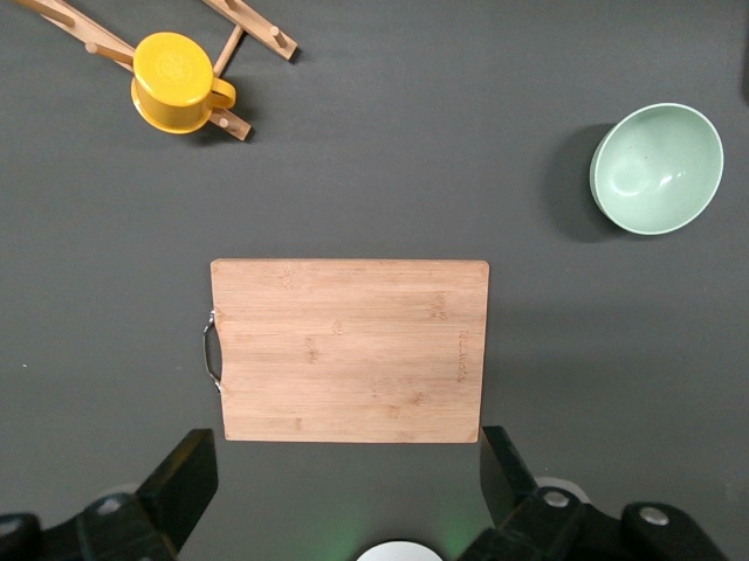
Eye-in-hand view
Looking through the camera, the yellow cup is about 0.408 m away.
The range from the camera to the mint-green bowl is 0.517 m.
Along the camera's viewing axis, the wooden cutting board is 0.564 m out.
